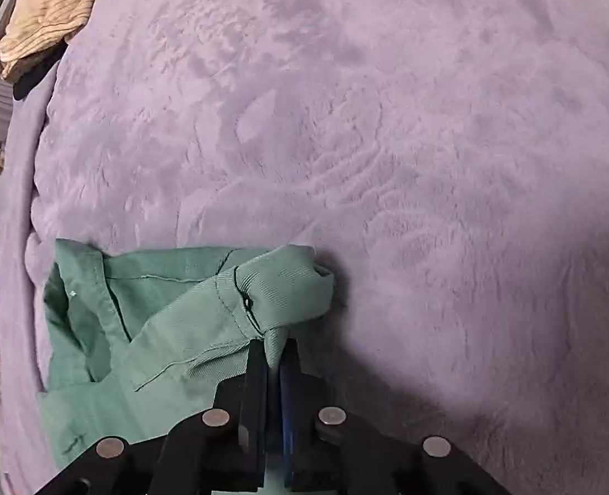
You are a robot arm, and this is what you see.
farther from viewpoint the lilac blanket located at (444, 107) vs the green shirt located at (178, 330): green shirt
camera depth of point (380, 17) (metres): 0.115
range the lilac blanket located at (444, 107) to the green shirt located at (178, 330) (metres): 0.138
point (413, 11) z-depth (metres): 0.104
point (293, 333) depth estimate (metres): 0.120
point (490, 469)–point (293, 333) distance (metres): 0.084
